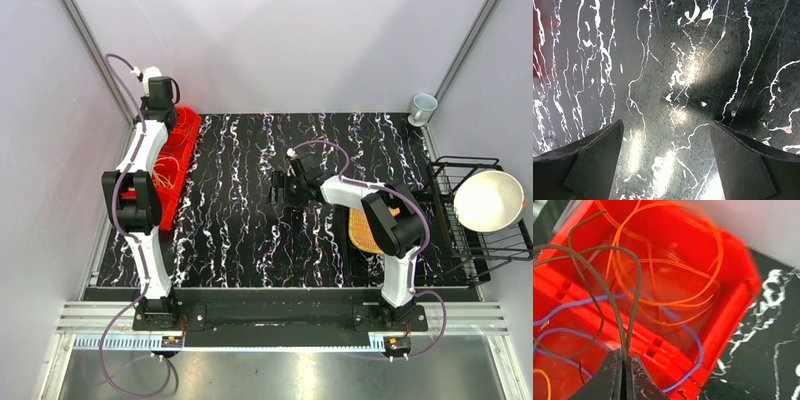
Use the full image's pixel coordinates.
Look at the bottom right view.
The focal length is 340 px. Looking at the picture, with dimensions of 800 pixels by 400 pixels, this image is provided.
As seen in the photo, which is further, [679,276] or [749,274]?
[679,276]

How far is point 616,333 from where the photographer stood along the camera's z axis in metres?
0.27

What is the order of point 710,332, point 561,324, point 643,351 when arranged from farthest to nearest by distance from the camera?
point 561,324
point 710,332
point 643,351

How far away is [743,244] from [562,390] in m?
0.22

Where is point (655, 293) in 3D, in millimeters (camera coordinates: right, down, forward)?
(-12, -6, 356)

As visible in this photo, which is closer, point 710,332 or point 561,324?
point 710,332

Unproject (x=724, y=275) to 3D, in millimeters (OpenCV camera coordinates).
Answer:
(56, -23, 341)

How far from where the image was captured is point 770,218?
0.34 m

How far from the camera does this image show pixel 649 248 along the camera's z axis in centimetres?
35.4

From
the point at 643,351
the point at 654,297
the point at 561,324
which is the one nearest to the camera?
the point at 643,351

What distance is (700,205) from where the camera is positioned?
363 millimetres

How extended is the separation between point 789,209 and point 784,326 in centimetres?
12.2

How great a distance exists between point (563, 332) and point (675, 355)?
0.13 m

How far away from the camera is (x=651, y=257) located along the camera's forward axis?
0.36m

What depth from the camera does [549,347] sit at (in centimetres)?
33.0

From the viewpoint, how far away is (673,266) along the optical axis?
1.194 feet

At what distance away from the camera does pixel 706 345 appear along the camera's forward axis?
308mm

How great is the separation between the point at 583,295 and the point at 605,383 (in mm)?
178

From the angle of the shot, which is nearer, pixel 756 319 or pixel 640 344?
pixel 640 344

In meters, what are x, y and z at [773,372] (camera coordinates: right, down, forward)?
(0.108, 0.075, 0.353)

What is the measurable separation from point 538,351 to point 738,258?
0.21 m

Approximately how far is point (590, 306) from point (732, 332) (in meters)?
0.14

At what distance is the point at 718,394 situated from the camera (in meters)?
0.34
